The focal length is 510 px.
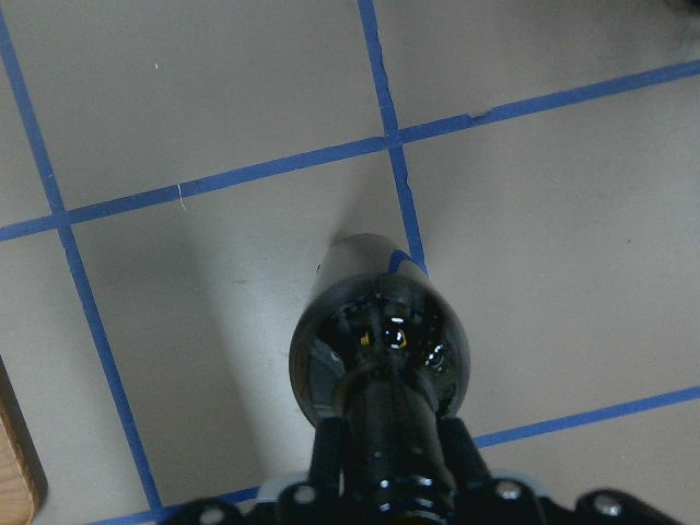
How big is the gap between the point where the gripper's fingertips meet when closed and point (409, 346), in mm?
36

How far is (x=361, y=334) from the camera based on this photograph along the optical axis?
182 mm

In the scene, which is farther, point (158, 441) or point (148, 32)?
point (158, 441)

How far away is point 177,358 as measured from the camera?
0.38 m

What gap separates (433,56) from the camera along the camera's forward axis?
0.34 meters

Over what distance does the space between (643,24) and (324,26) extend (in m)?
0.22

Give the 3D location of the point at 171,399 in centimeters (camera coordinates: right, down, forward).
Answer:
(-14.1, 10.7, 38.3)

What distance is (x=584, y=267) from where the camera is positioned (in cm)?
37.1

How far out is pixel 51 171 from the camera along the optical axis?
351 mm

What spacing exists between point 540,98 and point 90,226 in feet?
1.08

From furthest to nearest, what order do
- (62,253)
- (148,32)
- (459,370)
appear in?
(62,253) → (148,32) → (459,370)

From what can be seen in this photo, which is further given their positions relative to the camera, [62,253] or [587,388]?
[587,388]

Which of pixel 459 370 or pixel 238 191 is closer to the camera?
pixel 459 370

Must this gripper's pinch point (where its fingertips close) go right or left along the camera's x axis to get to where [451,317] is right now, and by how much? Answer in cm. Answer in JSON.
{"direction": "right", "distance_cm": 2.6}

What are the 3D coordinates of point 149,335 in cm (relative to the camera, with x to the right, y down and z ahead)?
(-15.3, 5.6, 37.4)

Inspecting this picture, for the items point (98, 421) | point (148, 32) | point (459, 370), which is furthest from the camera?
point (98, 421)

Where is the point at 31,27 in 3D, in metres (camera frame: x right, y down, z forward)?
(-0.217, -0.154, 0.334)

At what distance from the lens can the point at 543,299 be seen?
1.228 ft

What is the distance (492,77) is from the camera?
346 mm

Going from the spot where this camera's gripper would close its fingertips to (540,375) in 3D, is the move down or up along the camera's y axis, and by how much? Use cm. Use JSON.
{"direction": "down", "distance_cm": 2.9}

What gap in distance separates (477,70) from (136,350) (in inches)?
12.47

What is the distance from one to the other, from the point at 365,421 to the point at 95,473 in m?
0.35

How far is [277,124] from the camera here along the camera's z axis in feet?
1.14

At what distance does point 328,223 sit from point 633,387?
0.27m

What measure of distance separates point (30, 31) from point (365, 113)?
0.757 feet

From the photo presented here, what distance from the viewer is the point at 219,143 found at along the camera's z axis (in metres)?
0.35

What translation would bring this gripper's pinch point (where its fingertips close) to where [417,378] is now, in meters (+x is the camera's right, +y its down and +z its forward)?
(0.009, -0.020, 0.008)
